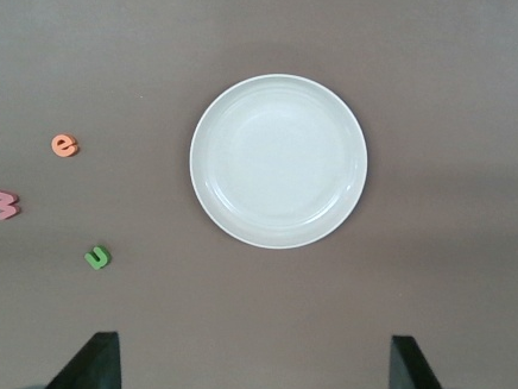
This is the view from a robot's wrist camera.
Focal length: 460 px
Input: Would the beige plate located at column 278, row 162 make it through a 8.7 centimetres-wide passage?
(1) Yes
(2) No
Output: 2
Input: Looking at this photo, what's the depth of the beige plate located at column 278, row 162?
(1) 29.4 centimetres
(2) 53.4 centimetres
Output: 2
